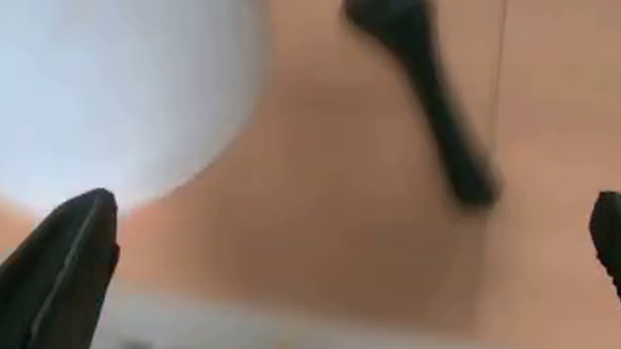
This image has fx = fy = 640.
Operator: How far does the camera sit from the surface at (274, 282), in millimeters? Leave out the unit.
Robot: 260
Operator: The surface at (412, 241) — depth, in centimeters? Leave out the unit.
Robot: 26.6
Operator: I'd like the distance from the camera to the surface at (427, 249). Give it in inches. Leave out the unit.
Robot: 10.4
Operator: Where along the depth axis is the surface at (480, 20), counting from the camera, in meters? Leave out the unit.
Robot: 0.326
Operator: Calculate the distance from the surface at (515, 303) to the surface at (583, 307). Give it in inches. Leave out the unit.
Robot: 1.0
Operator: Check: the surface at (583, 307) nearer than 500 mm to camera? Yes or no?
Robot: yes
